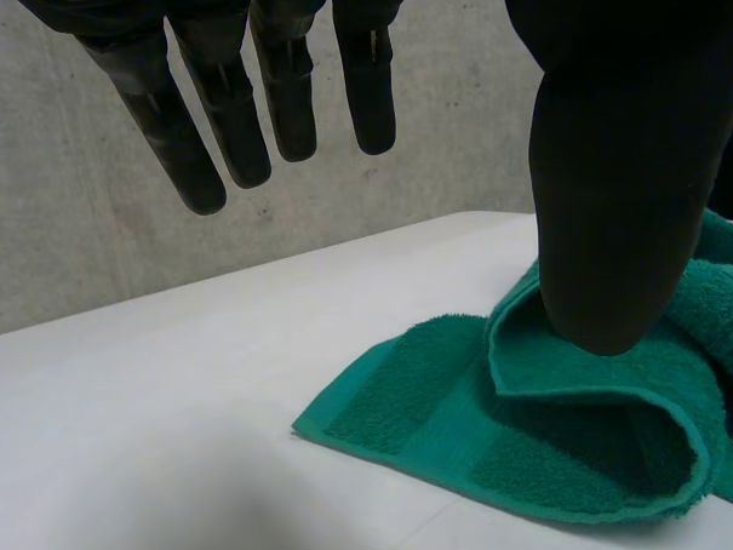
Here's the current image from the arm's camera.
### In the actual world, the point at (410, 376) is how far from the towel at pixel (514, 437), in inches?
3.0

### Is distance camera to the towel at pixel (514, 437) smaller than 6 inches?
no

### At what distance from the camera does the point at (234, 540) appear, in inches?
7.9

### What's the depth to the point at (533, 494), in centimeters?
19.8

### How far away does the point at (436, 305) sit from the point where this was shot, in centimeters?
44.3

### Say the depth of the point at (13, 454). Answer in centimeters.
28.7

